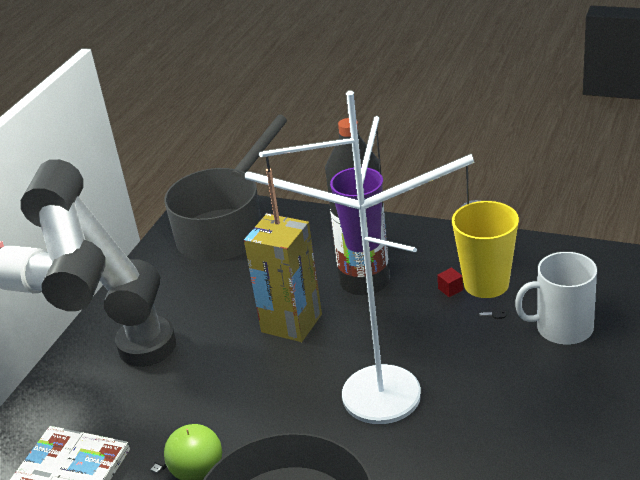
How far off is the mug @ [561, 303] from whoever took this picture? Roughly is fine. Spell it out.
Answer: one hundred fifty-nine centimetres
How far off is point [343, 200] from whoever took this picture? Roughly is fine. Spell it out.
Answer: one hundred thirty-nine centimetres
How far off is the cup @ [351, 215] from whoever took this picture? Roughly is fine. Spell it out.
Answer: one hundred fifty-one centimetres
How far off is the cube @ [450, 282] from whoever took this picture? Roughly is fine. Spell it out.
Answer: one hundred seventy-four centimetres
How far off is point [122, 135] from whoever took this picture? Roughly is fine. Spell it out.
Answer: four hundred six centimetres
